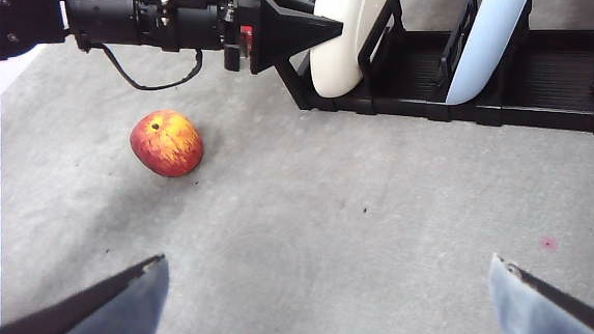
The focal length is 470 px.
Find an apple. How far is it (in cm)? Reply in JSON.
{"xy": [167, 142], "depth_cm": 50.8}
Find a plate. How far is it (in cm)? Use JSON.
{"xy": [358, 1], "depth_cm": 39.7}
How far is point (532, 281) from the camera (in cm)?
10.6
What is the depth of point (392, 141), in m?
0.477
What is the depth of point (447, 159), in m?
0.442
